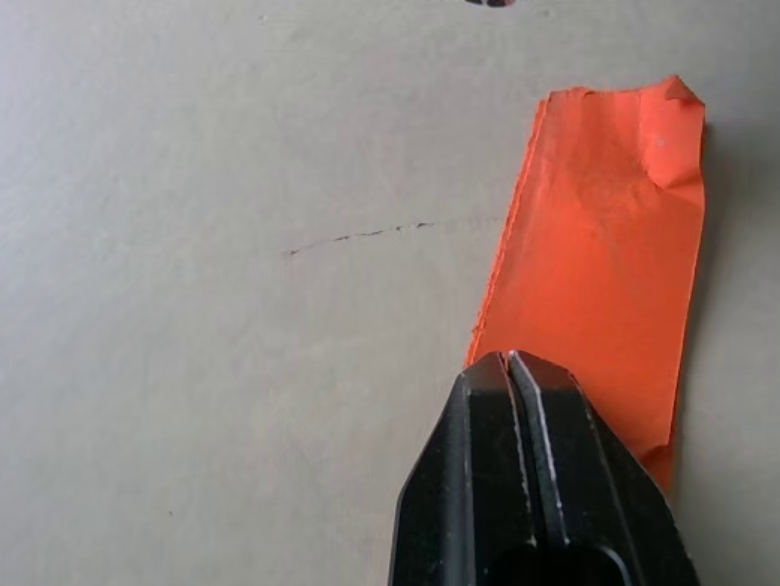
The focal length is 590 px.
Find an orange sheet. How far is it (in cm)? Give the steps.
Position in the image: (592, 276)
Opposite edges: (495, 261), (692, 285)
Apparent span = √((692 - 495)² + (285 - 261)²) = 198 px
True span ≈ 3.7 cm
Depth = focal length × true span / apparent span = 590 × 3.7 / 198 = 11.0 cm
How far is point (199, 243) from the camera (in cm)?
12.9
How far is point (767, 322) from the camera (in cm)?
10.7
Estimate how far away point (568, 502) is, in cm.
6.1
